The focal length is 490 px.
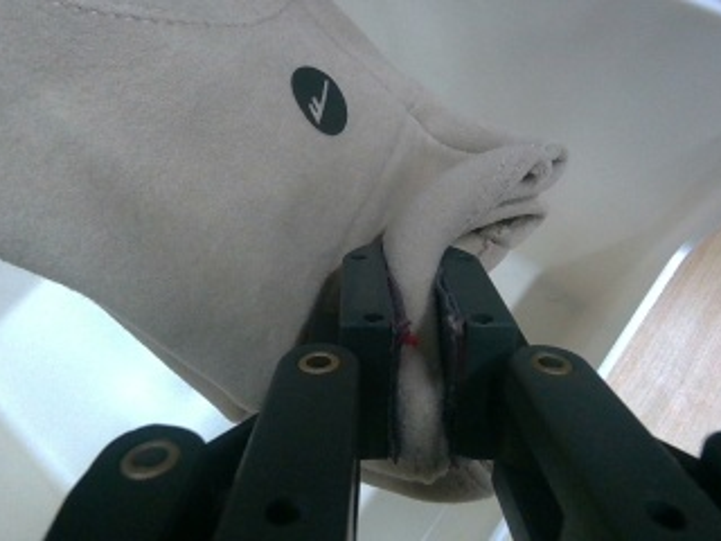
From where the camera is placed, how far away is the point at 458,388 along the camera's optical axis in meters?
0.08

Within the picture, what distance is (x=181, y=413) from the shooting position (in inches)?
8.56

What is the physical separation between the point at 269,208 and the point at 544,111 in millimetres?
90

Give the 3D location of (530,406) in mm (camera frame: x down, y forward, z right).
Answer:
(18, 64, 22)

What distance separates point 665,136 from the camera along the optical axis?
0.13m

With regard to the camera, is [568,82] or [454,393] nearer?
[454,393]

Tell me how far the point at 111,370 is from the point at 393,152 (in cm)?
17.6

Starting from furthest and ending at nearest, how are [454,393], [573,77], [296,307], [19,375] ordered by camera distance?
[19,375], [573,77], [296,307], [454,393]

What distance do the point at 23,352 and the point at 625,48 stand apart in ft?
0.90

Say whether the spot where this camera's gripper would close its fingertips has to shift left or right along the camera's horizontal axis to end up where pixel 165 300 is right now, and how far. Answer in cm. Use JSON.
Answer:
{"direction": "left", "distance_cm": 4.6}

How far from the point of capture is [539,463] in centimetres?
6.1

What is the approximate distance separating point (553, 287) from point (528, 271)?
0.01 meters

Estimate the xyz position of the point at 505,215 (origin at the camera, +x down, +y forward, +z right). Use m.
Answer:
(-0.014, 0.124, 0.037)

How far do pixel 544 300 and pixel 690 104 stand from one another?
116 millimetres

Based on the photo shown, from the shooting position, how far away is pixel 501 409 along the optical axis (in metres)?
0.08

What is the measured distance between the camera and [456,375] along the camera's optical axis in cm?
7.8

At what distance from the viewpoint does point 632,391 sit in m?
0.20

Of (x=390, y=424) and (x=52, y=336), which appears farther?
(x=52, y=336)

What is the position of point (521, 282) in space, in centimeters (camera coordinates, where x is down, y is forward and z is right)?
(0.6, 22.4, 7.4)

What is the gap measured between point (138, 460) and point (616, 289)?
0.627 ft

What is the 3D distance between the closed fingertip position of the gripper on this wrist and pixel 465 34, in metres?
0.09

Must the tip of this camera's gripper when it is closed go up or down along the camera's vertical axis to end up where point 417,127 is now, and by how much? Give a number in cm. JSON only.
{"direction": "up", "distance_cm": 5.1}

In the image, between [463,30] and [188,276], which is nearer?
[188,276]

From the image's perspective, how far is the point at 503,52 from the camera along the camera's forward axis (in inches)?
5.59

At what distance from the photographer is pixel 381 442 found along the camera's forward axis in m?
0.08

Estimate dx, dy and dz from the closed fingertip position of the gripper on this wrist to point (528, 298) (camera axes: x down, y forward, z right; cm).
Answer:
(0.5, 10.7, 6.6)

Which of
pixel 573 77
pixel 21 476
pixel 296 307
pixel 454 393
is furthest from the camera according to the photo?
pixel 21 476
